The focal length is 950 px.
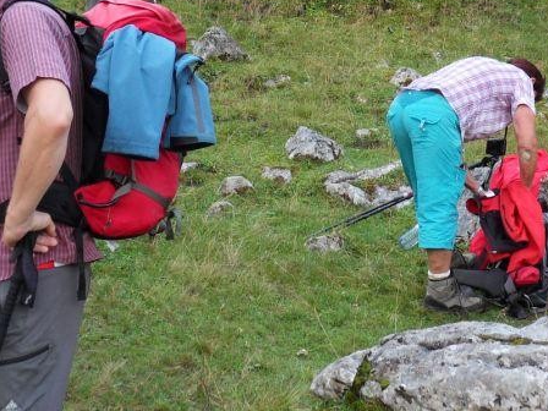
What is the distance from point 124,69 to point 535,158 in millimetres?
3541

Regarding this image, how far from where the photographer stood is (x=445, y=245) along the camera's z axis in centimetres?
612

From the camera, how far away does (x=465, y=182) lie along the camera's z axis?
6502 millimetres

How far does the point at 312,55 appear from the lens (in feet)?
38.9

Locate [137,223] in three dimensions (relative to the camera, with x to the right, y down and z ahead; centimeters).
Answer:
(-47, 6, 335)

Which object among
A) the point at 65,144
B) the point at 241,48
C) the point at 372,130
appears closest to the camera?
the point at 65,144

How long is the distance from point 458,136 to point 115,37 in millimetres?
3231

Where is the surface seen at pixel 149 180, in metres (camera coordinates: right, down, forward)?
(-0.43, -0.09, 3.36)

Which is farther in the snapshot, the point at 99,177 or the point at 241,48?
the point at 241,48

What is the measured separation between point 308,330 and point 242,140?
391cm

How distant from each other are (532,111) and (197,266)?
8.09ft

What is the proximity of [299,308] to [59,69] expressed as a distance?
3481 mm

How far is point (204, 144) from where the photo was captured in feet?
11.1

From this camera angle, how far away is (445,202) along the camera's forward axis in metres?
6.08

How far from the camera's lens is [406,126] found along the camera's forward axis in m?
6.00

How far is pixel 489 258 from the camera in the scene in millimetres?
6371

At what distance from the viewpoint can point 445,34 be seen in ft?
41.9

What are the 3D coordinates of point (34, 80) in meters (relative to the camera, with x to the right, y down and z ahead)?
(-0.73, -0.39, 2.94)

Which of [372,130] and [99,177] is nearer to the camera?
[99,177]

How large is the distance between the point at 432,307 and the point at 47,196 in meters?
3.65

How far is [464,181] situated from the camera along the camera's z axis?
630cm

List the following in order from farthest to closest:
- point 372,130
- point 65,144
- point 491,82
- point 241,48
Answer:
1. point 241,48
2. point 372,130
3. point 491,82
4. point 65,144

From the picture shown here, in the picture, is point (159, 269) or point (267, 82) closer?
point (159, 269)
